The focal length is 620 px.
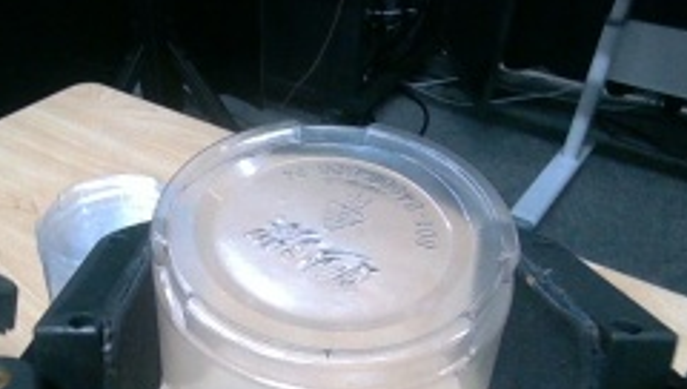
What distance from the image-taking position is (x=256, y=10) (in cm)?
158.9

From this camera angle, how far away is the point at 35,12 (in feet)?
4.185

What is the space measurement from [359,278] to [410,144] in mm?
29

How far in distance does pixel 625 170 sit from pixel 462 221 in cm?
183.5

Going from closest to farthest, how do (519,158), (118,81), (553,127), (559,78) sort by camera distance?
(118,81), (519,158), (553,127), (559,78)

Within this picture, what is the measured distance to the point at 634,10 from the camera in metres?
1.690

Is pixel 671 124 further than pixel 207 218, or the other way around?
pixel 671 124

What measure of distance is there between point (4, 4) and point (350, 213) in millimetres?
1356

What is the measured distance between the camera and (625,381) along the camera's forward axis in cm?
7.5

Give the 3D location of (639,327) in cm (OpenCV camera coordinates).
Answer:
(3.4, 1.6, 7.6)

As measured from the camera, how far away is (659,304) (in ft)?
1.461

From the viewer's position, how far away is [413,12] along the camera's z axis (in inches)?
75.22

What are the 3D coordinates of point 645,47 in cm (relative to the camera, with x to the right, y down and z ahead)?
(68.1, -33.2, 155.4)

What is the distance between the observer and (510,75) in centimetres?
217.0

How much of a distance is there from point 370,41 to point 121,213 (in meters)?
1.666

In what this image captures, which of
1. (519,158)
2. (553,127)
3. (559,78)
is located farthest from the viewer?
(559,78)

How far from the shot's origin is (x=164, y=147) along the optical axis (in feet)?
1.888

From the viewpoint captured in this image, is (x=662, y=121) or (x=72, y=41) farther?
(x=662, y=121)

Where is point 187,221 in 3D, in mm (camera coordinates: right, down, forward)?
(-23, 4, 88)

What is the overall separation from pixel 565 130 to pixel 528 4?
0.433 meters

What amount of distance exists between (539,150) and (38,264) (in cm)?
161.5

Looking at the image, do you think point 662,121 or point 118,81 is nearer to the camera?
point 118,81

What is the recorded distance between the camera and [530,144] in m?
1.868
